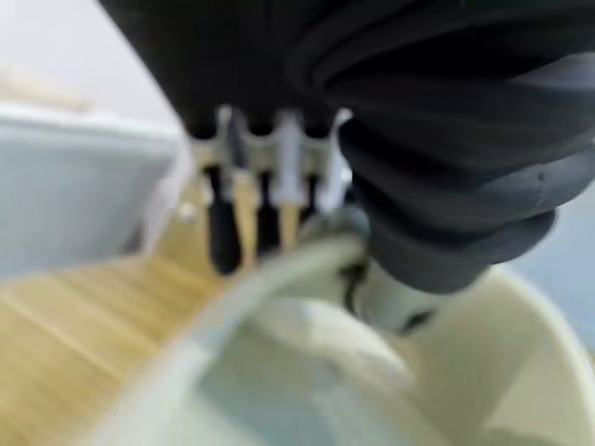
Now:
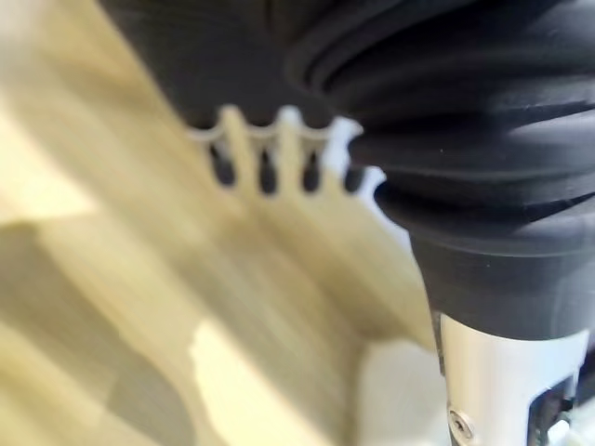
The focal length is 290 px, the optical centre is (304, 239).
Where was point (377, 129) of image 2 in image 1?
on the gripper
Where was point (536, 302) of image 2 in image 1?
moved
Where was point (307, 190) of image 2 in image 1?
moved
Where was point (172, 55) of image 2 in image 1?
on the gripper
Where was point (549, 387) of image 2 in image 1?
moved
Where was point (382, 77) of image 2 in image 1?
on the gripper
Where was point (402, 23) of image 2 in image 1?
on the gripper
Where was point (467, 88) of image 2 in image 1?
on the gripper
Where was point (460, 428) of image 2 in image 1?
moved
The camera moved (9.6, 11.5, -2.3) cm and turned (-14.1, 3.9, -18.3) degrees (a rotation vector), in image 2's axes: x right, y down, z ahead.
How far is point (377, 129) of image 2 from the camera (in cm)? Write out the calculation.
In image 1: it moves with the camera, so can't triangulate
Depth by eye: about 7.1 cm
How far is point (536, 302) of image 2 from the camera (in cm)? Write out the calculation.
In image 1: it moved, so can't triangulate
Depth by eye: about 7.3 cm
